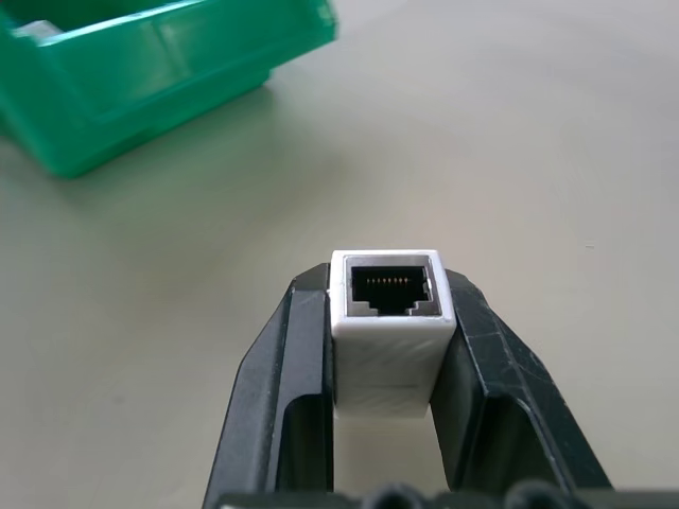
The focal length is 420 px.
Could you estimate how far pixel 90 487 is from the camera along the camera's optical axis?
0.084 m

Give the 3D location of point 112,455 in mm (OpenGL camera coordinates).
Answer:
(-48, -43, -89)

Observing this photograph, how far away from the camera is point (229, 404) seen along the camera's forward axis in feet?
0.195

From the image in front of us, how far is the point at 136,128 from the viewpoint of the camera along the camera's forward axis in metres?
0.135

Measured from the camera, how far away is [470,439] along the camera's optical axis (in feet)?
0.205

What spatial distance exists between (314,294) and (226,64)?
0.110 metres

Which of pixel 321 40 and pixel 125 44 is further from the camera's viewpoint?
pixel 321 40

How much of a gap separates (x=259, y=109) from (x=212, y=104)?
0.066 feet

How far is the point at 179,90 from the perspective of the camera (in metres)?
0.138

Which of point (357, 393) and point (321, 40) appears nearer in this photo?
point (357, 393)

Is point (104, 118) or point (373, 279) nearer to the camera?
point (373, 279)

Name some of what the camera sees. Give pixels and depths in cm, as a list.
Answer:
- white coupler [390,317]: 7.0 cm

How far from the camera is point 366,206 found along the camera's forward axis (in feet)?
0.491

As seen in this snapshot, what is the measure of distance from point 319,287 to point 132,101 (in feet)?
0.310

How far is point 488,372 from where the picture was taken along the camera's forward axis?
0.199ft

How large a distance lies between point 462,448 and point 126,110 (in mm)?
128

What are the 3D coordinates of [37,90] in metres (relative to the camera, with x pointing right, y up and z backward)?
(-0.078, 0.043, -0.107)

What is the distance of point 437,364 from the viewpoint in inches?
2.89
